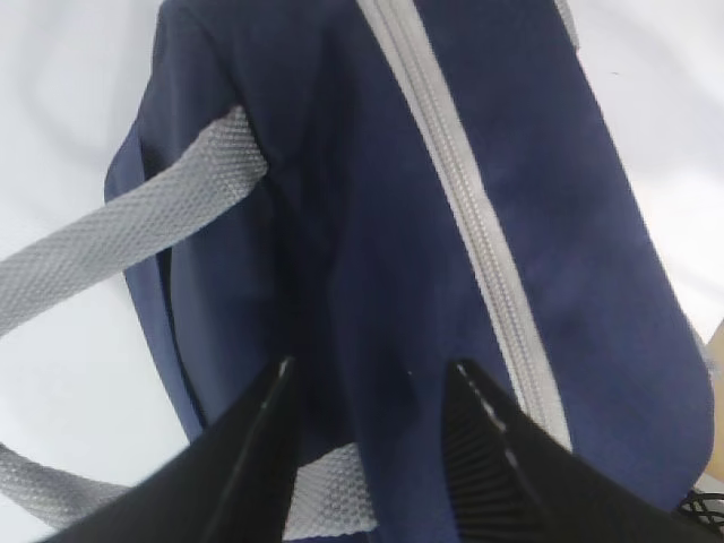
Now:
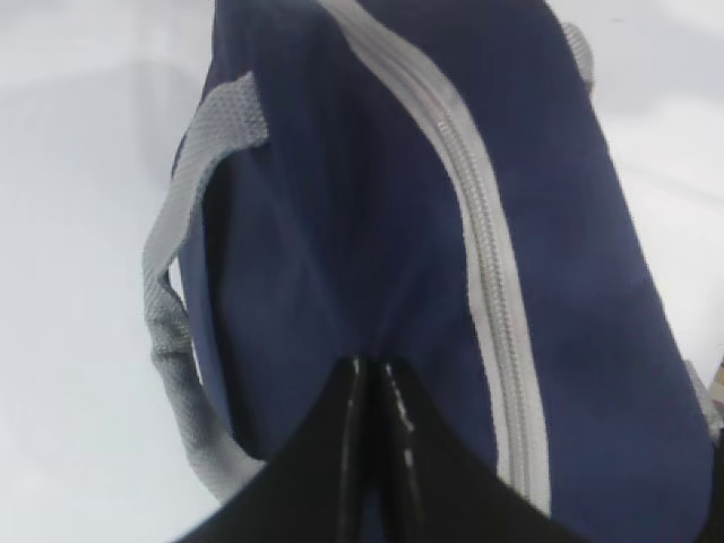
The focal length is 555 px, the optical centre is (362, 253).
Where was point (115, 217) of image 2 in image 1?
[64, 171]
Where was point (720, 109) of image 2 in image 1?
[695, 170]
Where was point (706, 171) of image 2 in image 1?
[673, 228]
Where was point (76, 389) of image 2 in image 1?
out of view
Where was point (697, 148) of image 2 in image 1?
[668, 205]
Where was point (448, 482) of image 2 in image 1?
on the gripper
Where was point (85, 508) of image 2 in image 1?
out of view
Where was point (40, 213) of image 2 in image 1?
out of view
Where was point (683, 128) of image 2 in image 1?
[659, 182]
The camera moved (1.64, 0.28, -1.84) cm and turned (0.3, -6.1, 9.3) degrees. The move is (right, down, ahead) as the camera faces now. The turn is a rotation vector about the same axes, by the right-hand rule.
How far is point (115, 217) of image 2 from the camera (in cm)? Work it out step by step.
Match in image 1: (64, 171)
Lens distortion: small
With the camera's turn undone = (64, 171) rotated by (-0.3, 6.1, -9.3) degrees = (128, 220)
Parallax in x = 128 − 115 = 13 px
Pixels from centre = 128 − 362 = -234 px
Depth = (focal length × move right − pixels from centre × move ahead) / parallax = (555 × 1.64 − (-234) × (-1.84)) / 13 = (910.2 − 430.56) / 13 = 479.64 / 13 = 36.9 cm
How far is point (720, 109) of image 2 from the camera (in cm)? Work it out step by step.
Match in image 1: (695, 170)
Lens distortion: small
With the camera's turn undone = (695, 170) rotated by (-0.3, 6.1, -9.3) degrees = (761, 106)
Parallax in x = 761 − 720 = 41 px
Pixels from centre = 761 − 362 = 399 px
Depth = (focal length × move right − pixels from centre × move ahead) / parallax = (555 × 1.64 − 399 × (-1.84)) / 41 = (910.2 − (-734.16)) / 41 = 1644.36 / 41 = 40.1 cm
